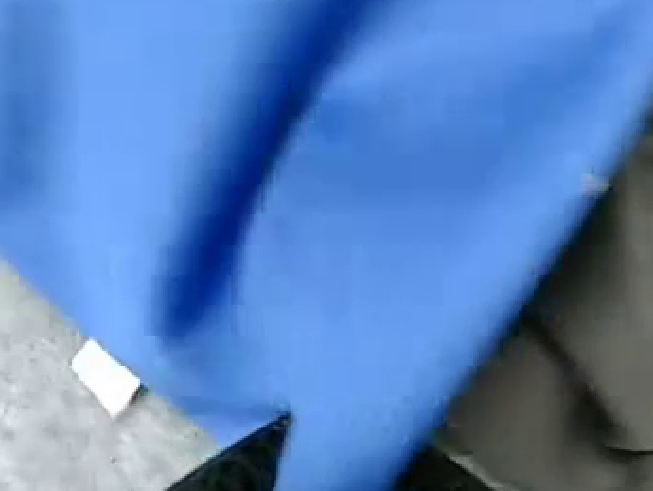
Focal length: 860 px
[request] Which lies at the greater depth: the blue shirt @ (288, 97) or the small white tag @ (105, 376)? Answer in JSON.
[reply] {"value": "small white tag"}
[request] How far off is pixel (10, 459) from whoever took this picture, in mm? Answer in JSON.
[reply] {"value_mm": 167}
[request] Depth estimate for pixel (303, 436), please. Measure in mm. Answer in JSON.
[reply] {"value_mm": 120}
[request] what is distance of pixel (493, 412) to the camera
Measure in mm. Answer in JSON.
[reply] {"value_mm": 145}
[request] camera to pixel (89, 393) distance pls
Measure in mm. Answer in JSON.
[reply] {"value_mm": 164}
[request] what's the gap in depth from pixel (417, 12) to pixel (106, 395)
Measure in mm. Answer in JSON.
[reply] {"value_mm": 32}
